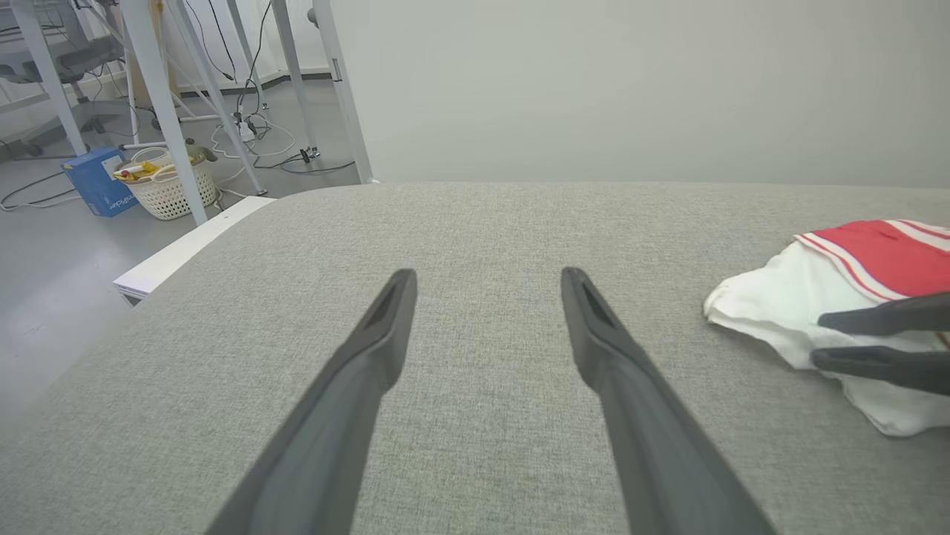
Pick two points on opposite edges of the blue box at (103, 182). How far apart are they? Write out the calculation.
True size ~ 21.4 cm
Edges: (88, 151), (119, 213)
Apparent size = sqrt((119 - 88)**2 + (213 - 151)**2) = 69 px
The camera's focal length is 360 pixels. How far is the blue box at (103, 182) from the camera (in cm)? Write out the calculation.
Depth = focal length * true size / apparent size = 360 * 21.4 / 69 = 111.7 cm
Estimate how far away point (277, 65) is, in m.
2.596
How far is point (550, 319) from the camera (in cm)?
21.9
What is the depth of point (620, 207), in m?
0.323
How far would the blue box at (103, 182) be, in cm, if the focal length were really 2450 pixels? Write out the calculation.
Depth = focal length * true size / apparent size = 2450 * 21.4 / 69 = 759.9 cm
